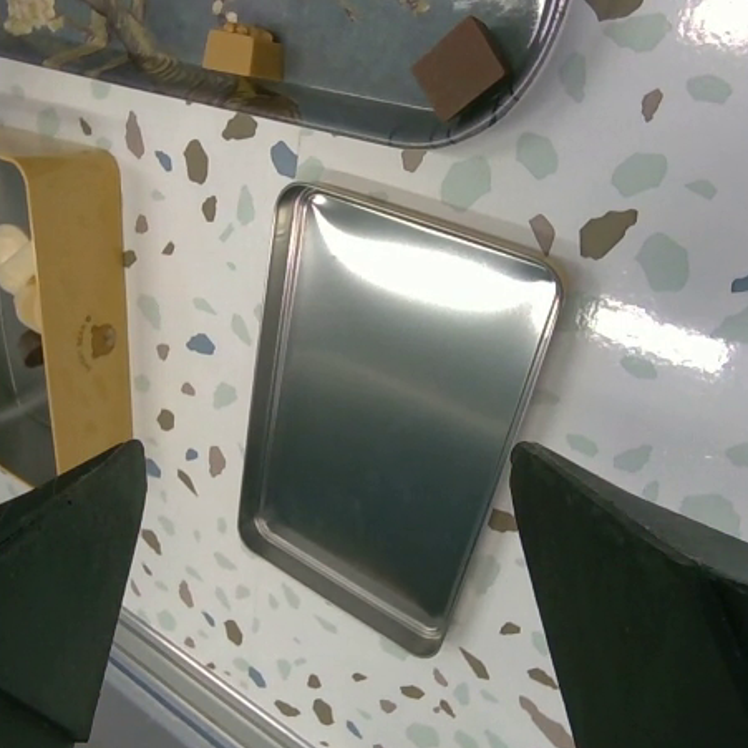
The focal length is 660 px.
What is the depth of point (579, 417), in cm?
23.2
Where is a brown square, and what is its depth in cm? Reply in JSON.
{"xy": [461, 68], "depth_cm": 19.4}
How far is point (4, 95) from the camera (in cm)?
35.2
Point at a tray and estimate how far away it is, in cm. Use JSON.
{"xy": [407, 327], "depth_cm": 25.8}
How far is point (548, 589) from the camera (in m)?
0.124
